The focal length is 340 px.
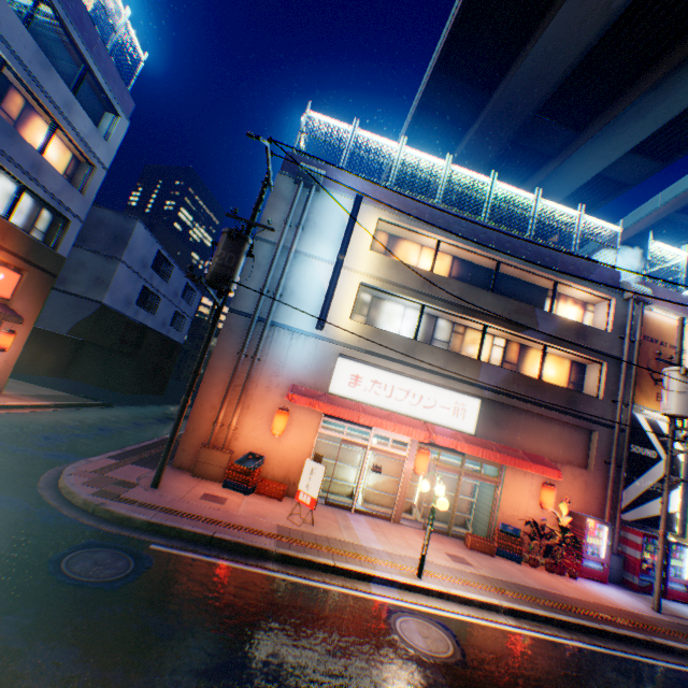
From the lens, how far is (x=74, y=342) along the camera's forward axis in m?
27.0

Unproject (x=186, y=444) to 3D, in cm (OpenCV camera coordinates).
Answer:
(-539, 344, 1177)

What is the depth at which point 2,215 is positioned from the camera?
1360 cm

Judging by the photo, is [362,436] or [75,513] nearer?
[75,513]

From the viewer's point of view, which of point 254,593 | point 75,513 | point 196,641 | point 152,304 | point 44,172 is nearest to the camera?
point 196,641

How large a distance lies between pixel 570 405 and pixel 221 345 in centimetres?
1413

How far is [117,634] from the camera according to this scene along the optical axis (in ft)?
14.4

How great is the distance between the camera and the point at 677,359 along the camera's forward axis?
12.5 metres

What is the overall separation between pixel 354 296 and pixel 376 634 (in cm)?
1027

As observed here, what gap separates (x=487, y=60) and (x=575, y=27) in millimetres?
5124

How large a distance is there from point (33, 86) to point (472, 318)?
18.8m

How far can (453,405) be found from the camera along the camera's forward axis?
45.0 feet

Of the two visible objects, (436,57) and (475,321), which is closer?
(475,321)

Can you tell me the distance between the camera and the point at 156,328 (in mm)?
30094

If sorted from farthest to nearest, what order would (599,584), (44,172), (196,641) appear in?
(44,172), (599,584), (196,641)

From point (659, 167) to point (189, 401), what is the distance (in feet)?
110

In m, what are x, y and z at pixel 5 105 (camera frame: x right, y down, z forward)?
(-12.27, -8.64, 12.48)

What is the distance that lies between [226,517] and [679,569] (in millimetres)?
16922

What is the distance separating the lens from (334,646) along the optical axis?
5312 millimetres

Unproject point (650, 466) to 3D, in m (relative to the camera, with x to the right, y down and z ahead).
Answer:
(12.64, 5.03, 14.17)

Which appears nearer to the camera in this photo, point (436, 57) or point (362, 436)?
point (362, 436)

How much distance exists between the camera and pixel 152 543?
679 cm

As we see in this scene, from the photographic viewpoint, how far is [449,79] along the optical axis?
22.4m
